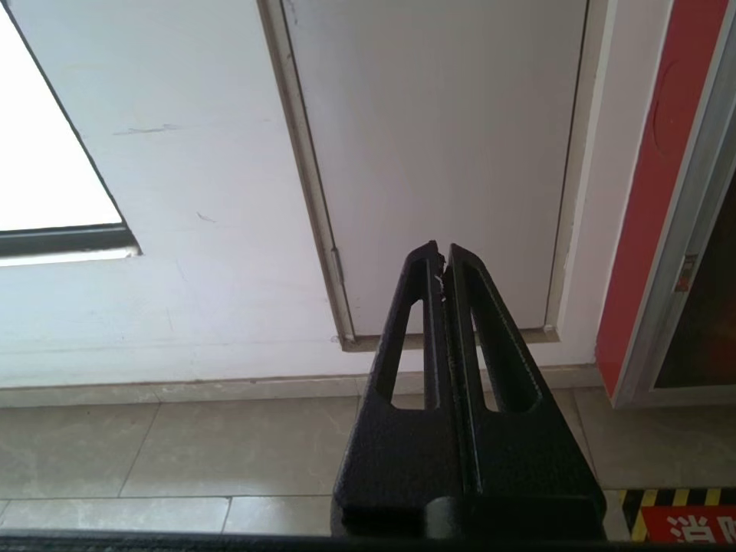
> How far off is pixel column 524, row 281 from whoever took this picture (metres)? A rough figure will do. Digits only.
1.14
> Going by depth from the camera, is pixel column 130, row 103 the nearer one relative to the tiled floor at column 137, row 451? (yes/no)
Yes
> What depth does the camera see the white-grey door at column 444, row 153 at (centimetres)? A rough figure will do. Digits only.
95
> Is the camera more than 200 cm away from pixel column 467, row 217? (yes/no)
No
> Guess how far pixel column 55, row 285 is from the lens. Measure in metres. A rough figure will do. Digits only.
1.22
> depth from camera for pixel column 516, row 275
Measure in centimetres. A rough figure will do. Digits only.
113
